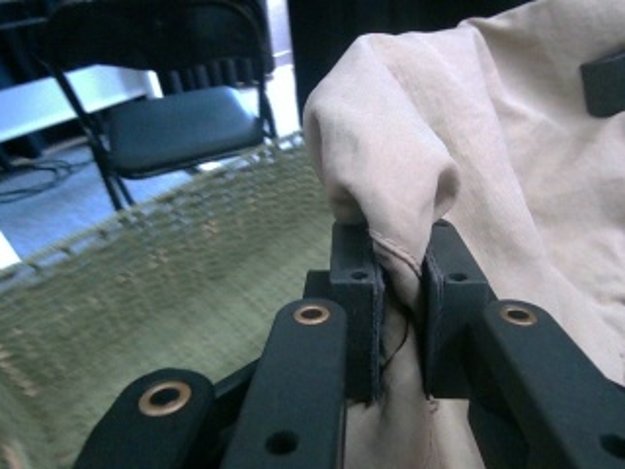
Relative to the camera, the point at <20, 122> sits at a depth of 160.5 cm.
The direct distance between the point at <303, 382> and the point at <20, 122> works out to 191.0 cm.
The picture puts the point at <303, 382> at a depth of 6.0 cm.
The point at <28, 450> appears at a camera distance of 26.9 cm.
